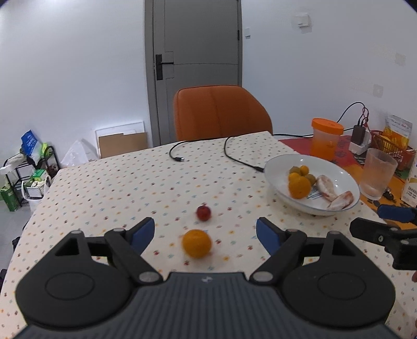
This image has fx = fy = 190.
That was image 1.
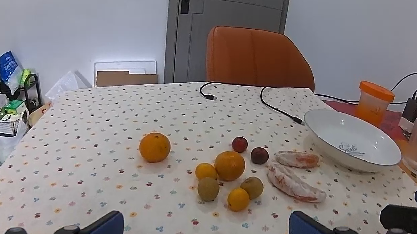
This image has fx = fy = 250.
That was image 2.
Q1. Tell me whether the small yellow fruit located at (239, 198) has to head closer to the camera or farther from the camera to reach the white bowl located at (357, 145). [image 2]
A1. farther

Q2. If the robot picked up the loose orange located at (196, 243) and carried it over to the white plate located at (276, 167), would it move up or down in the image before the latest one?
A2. up

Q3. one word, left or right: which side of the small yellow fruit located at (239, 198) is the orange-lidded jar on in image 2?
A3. right

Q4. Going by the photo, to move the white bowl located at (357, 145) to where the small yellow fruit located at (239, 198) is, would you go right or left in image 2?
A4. left

